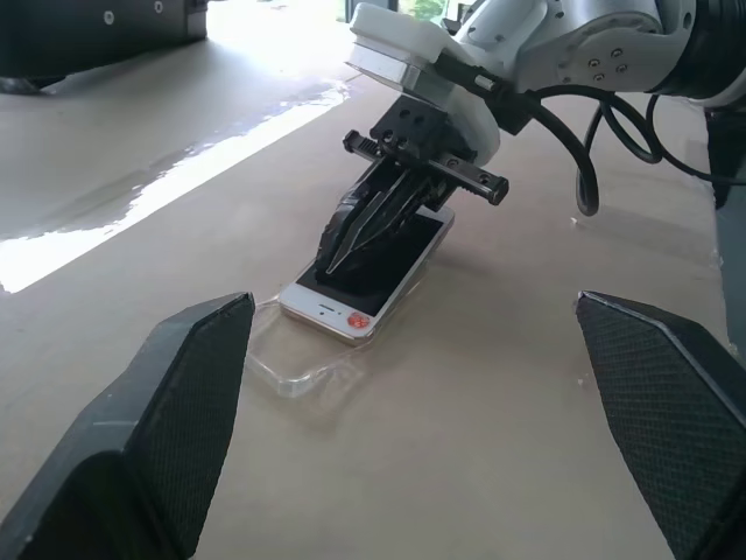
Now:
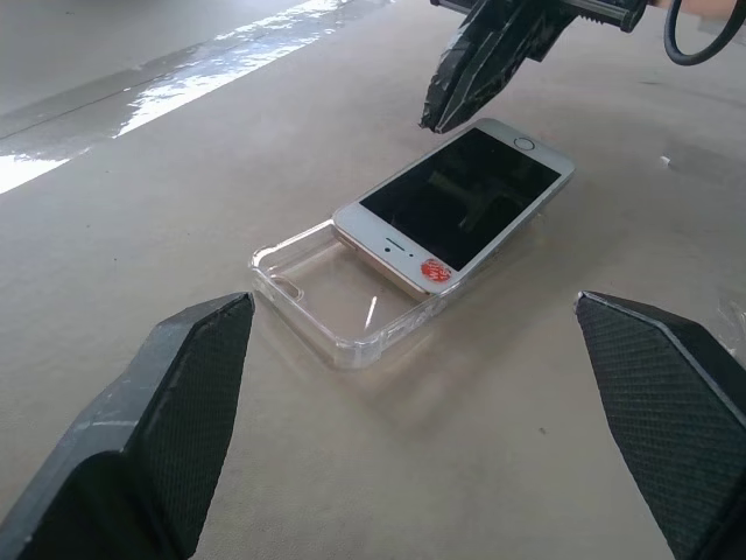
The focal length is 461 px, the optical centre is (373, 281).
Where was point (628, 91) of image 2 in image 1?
[553, 160]
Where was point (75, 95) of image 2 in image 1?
[96, 194]
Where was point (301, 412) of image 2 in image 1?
[248, 431]
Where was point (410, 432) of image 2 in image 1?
[325, 443]
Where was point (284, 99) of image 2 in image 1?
[260, 188]
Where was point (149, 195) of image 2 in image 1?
[150, 274]
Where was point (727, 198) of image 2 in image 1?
[614, 252]
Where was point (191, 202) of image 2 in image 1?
[181, 278]
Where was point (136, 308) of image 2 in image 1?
hidden
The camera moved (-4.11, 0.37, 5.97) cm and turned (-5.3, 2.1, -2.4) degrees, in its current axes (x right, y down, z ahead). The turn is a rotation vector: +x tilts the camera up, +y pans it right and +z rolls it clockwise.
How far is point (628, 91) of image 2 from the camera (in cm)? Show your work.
Same point in image 1: (553, 160)
Lens distortion: small
Without the rotation = (553, 160) rotated by (5.3, -2.1, 2.4) degrees = (544, 123)
Shift in x = 544 - 628 = -84 px
Pixels from centre = 544 - 373 = 171 px
Depth = (focal length * move right - pixels from centre * move ahead) / shift = (461 * (-4.11) - 171 * 5.97) / (-84) = (-1894.71 - 1020.87) / (-84) = -2915.58 / (-84) = 34.7 cm
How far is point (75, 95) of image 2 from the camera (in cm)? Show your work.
Same point in image 1: (96, 194)
Lens distortion: small
Without the rotation = (96, 194) rotated by (5.3, -2.1, 2.4) degrees = (71, 134)
Shift in y = 134 - 95 = 39 px
Pixels from centre = 134 - 281 = -147 px
Depth = (focal length * move down - pixels from centre * move ahead) / shift = (461 * 0.37 - (-147) * 5.97) / 39 = (170.57 - (-877.59)) / 39 = 1048.16 / 39 = 26.9 cm
